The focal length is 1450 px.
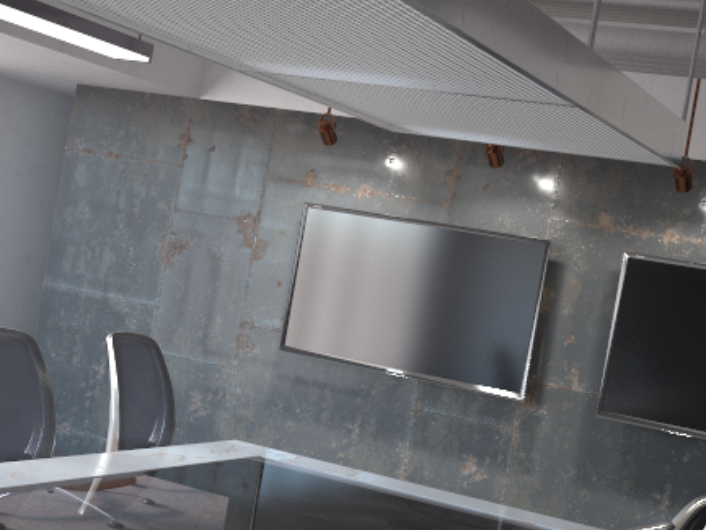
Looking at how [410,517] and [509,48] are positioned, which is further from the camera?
[410,517]

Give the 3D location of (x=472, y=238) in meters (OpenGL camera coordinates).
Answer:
(0.71, 0.16, -8.70)

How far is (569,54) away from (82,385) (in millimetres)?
6011

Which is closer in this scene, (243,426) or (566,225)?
(566,225)

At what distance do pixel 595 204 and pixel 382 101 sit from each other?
295 cm

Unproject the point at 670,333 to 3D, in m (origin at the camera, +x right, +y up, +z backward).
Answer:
(1.77, -0.38, -8.21)

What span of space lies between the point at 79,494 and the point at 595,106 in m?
2.19

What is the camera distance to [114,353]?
625 centimetres

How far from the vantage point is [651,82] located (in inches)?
333

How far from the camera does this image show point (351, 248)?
901 centimetres

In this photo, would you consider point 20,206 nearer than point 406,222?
No

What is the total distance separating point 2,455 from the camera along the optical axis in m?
5.46

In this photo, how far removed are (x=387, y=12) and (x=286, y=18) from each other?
0.48 meters

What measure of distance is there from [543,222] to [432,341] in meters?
0.97

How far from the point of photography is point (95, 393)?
9.84 metres

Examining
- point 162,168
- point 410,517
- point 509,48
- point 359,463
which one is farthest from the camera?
point 162,168

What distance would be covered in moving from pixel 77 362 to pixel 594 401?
3.60 m

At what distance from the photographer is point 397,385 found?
897cm

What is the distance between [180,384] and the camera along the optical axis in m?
9.58

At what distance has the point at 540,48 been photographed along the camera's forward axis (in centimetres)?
437

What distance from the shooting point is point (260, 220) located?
9414 mm

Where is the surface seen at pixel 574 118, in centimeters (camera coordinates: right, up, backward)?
(82, 54, -541)

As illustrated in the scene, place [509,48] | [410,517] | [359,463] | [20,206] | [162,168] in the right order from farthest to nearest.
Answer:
[20,206]
[162,168]
[359,463]
[410,517]
[509,48]
